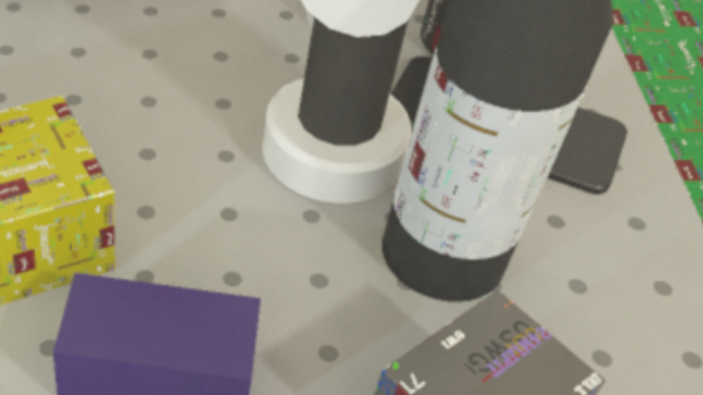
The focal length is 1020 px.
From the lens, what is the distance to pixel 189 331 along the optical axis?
20.45 inches

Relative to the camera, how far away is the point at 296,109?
26.21 inches

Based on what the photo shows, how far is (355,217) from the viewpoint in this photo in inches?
25.84

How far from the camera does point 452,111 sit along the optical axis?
1.740ft

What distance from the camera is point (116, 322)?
51.5 centimetres

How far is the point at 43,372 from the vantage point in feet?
1.765

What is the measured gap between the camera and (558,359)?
51.7 cm

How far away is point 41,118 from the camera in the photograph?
22.62 inches

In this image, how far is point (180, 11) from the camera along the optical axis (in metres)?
0.776
